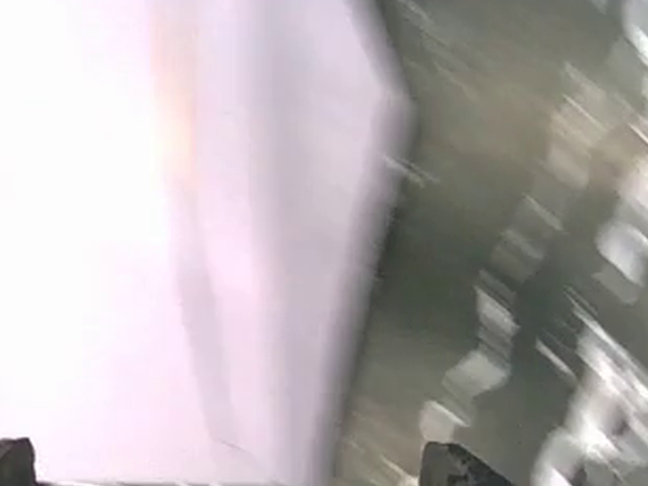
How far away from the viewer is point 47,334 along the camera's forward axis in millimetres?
298

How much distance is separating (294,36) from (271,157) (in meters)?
0.035

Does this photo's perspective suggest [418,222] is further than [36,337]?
No

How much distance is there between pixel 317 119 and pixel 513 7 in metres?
0.061

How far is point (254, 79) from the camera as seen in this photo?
27.7cm

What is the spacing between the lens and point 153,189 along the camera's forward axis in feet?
0.939

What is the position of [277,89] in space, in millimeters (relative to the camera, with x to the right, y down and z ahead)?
(-14, -44, 276)

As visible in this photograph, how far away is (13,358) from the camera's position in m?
0.302

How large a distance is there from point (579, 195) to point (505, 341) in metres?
0.045

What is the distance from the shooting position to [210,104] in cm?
28.1

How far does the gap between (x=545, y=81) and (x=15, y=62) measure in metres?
0.163

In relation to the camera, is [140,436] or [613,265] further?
[140,436]

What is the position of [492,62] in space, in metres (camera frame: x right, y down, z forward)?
(0.046, -0.049, 0.262)

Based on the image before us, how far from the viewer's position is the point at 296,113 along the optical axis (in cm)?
27.5

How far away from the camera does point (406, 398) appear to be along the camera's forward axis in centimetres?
27.2

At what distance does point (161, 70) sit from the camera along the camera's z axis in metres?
0.284

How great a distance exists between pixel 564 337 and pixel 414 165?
64 mm

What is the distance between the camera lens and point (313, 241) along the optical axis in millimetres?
275

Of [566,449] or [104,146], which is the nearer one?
[566,449]

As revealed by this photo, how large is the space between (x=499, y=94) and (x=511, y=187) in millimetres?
26

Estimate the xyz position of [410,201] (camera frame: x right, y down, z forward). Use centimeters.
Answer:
(2.4, -1.1, 26.9)
